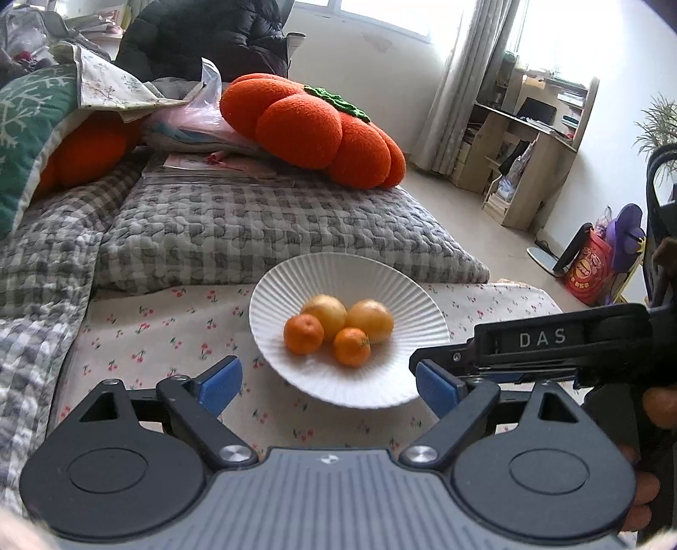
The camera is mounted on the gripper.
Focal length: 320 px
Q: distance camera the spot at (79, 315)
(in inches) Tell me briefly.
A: From where the picture was taken, the spot at (79, 315) is about 10 in away.
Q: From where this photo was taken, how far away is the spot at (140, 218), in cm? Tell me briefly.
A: In camera coordinates, the spot at (140, 218) has a depth of 33 cm.
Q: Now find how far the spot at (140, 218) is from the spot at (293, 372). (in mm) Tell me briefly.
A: The distance of the spot at (293, 372) from the spot at (140, 218) is about 267 mm.
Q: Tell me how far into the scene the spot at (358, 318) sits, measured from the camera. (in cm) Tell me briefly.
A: Looking through the camera, the spot at (358, 318) is about 32 cm away.
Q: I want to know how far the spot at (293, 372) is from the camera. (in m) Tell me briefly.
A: Relative to the camera, the spot at (293, 372) sits at a depth of 0.26 m.
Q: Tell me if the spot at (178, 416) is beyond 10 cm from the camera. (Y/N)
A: N
